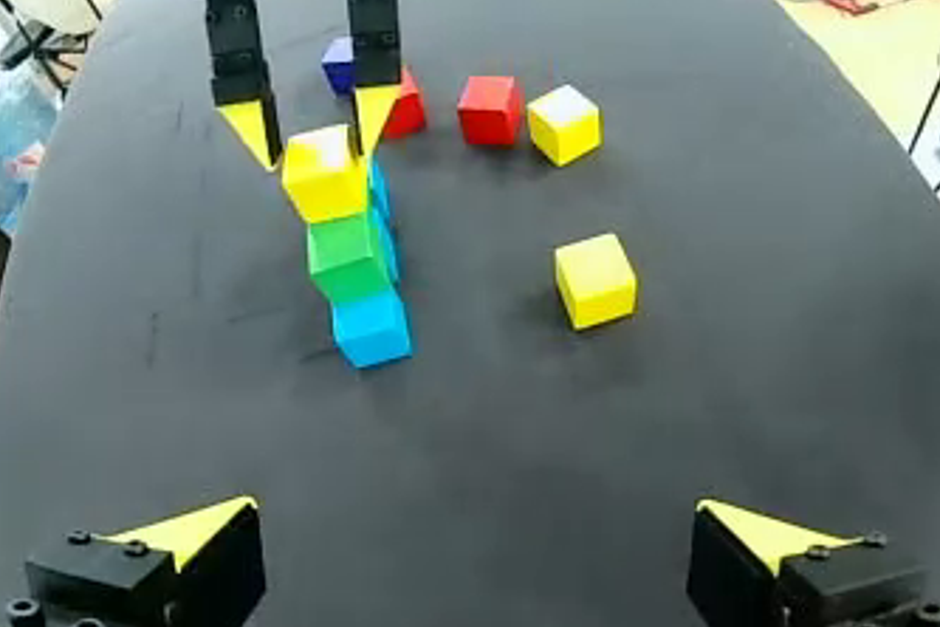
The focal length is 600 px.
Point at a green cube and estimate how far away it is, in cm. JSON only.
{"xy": [348, 264], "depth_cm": 26.0}
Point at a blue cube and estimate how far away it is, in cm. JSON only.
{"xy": [374, 323], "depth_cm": 27.4}
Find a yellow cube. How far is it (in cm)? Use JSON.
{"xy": [594, 272], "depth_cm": 26.8}
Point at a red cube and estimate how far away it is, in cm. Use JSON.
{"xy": [492, 97], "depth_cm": 34.1}
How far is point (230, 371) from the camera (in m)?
0.309
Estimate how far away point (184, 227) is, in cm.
37.4
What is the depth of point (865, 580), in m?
0.064
